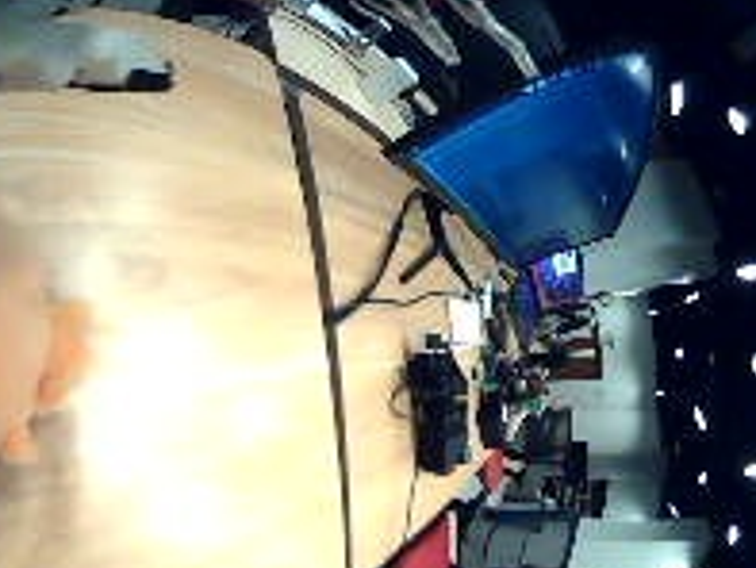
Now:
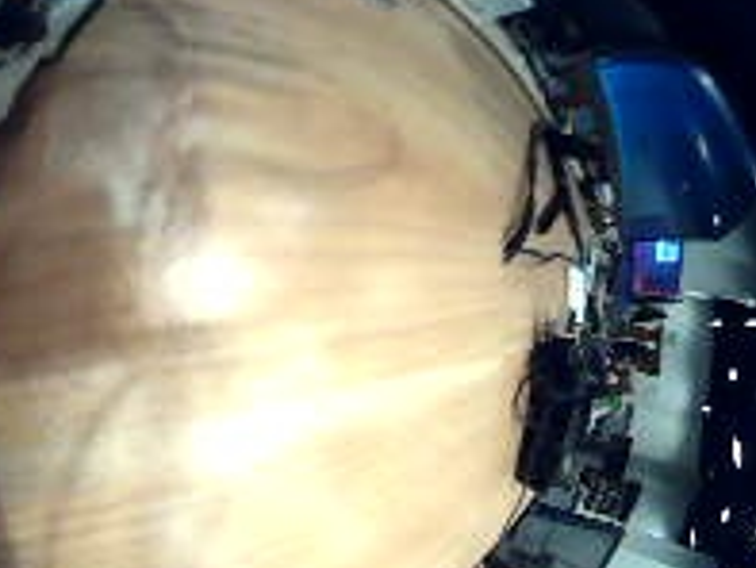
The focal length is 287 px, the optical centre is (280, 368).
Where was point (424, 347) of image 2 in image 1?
[259, 353]
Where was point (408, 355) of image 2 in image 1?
[250, 356]
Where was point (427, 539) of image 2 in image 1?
[293, 459]
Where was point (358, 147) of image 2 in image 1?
[223, 280]
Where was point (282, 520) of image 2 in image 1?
[200, 417]
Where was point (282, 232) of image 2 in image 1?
[194, 315]
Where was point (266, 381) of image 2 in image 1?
[191, 362]
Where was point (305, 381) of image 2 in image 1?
[205, 363]
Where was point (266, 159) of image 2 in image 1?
[189, 292]
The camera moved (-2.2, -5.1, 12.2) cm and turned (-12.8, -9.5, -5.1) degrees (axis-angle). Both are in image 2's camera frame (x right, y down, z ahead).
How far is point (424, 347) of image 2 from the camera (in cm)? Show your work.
Same point in image 1: (259, 353)
Lens distortion: too large to triangulate
Depth ≈ 8.2 cm
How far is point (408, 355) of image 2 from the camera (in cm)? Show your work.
Same point in image 1: (250, 356)
Lens distortion: small
Corrected for the turn = (250, 356) rotated by (12.8, 9.5, 5.1) degrees = (302, 290)
Parallax in x = 302 − 408 = -106 px
Pixels from centre = 302 − 280 = 22 px
Depth = (focal length × move right − pixels from centre × move ahead) / parallax = (287 × (-2.2) − 22 × 12.2) / (-106) = (-631.4 − 268.4) / (-106) = -899.8 / (-106) = 8.5 cm
